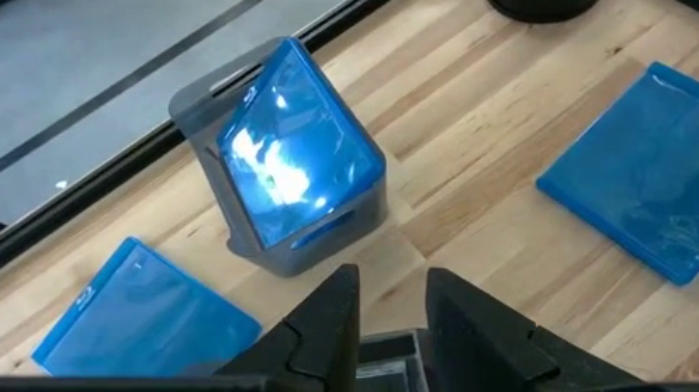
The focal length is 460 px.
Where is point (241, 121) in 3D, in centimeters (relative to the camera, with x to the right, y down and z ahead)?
(-10.1, -6.9, 42.9)

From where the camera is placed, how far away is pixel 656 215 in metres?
0.37

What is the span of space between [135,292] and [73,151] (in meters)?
1.57

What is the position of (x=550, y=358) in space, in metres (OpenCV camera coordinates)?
(0.028, 0.023, 0.063)

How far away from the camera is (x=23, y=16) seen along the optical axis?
7.275 ft

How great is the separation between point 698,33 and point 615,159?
18.6 cm

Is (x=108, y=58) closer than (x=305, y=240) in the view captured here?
No

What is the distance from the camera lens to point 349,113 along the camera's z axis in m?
0.38

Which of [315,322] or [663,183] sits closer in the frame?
[315,322]

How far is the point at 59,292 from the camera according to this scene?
0.45 m

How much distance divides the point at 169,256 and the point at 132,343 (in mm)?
85

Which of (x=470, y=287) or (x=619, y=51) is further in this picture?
(x=619, y=51)

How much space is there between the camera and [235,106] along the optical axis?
17.31 inches

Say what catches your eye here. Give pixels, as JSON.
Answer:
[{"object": "clear case", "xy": [384, 389]}]

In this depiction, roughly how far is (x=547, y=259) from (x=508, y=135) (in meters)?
0.13

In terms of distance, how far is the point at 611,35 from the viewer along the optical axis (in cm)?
47.1

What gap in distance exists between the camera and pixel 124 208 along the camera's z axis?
483mm

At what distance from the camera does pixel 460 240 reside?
0.40m
